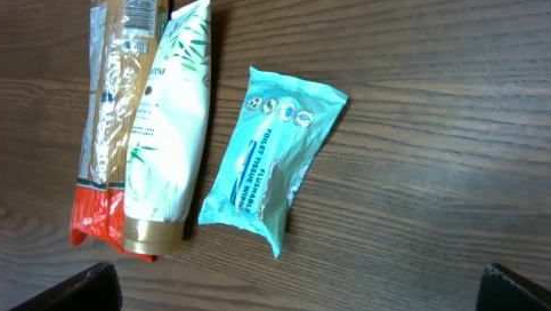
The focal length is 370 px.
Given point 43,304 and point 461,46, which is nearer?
point 43,304

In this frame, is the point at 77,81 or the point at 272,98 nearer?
the point at 272,98

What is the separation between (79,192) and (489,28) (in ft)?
1.14

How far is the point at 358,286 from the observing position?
10.09 inches

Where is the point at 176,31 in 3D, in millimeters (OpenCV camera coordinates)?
(-81, -102, 307)

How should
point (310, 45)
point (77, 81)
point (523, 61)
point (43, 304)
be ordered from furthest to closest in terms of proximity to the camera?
1. point (77, 81)
2. point (310, 45)
3. point (523, 61)
4. point (43, 304)

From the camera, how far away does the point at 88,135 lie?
33.7 cm

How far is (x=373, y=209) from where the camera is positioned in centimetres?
25.3

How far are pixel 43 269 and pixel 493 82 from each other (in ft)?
1.58

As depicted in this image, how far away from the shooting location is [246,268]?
0.989 feet

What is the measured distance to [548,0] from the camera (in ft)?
0.68

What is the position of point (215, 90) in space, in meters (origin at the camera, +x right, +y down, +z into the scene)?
(-0.052, -0.056, 0.325)

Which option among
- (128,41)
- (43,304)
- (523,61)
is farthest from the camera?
(128,41)

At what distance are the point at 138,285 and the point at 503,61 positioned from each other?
35.4 cm

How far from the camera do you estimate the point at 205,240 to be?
323mm

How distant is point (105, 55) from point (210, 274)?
0.21 metres

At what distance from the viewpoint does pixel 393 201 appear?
0.811 ft

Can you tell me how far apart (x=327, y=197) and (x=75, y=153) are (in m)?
0.29

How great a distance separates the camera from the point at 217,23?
328 millimetres

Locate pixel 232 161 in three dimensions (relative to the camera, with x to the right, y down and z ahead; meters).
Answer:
(-0.031, 0.004, 0.271)

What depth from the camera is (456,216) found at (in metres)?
0.23
